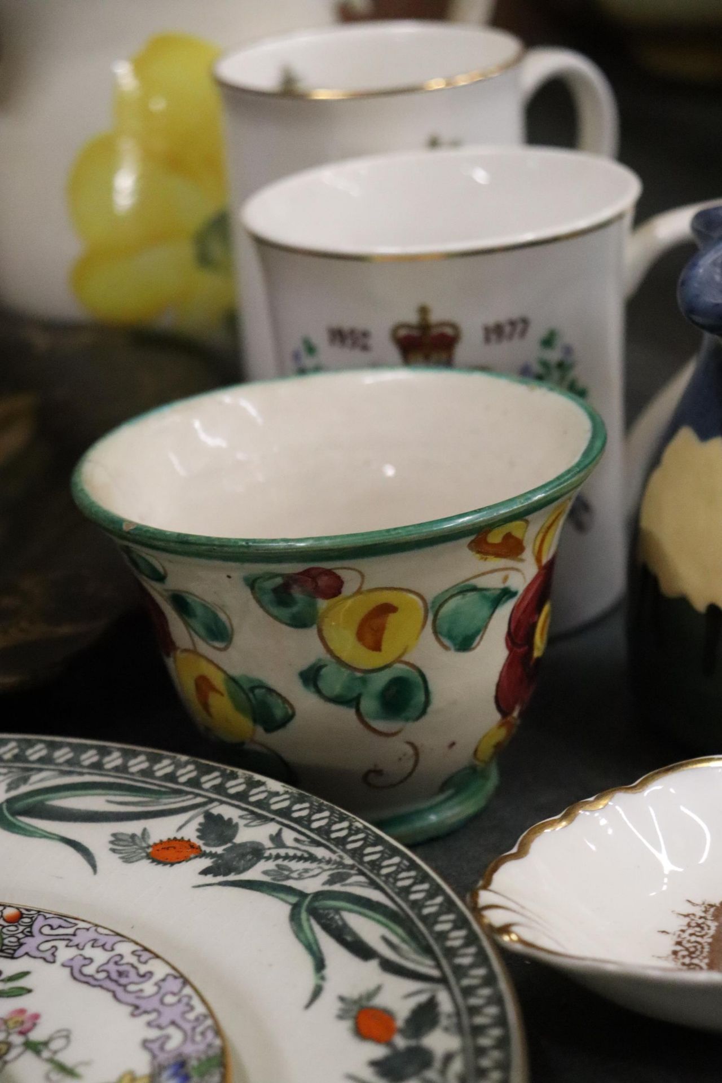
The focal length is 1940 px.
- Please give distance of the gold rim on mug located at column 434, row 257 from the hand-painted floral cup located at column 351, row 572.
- 9.3 centimeters
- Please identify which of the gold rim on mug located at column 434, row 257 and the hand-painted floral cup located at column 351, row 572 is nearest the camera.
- the hand-painted floral cup
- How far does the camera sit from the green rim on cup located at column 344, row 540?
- 35.1 centimeters
